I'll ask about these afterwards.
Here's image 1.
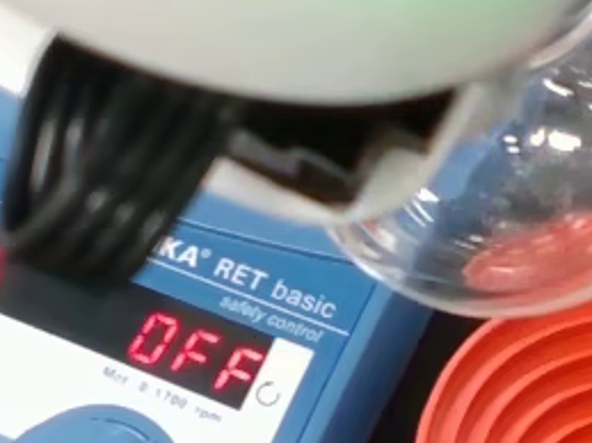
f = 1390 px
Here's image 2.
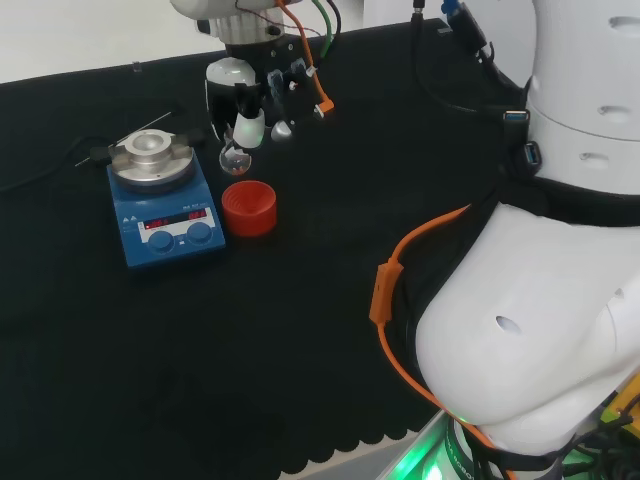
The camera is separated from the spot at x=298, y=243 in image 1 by 28.5 centimeters.
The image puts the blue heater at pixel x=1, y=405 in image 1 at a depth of 28.4 centimeters.
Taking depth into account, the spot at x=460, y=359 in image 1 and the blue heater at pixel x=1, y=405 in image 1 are 9.3 centimeters apart.
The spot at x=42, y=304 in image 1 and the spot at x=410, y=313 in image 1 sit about 7.6 centimeters from each other.
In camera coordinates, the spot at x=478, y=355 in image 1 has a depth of 27.8 centimeters.
